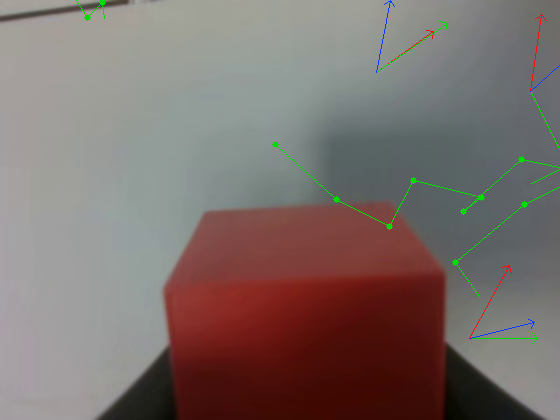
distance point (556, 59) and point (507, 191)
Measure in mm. It's about 50mm.
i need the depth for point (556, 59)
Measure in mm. Somewhere near 160mm.
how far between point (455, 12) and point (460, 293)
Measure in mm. Around 109mm.
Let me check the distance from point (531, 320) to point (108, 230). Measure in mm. Looks like 176mm.
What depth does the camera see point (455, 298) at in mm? That's 178mm.
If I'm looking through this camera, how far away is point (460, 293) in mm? Point (460, 293) sits about 178mm away.
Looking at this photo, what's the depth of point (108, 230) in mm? About 189mm.
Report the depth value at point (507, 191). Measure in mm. Roughly 169mm.
